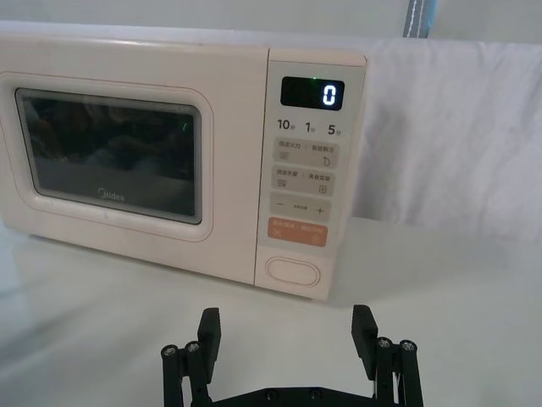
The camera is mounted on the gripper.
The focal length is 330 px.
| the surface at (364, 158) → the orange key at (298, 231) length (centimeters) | 36 |
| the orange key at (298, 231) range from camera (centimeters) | 33 |
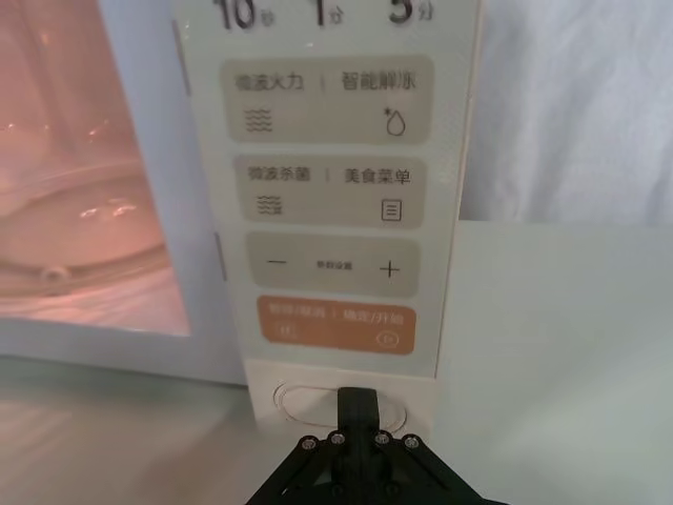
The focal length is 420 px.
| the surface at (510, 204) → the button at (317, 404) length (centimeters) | 39 |
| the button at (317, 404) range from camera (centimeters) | 18 |
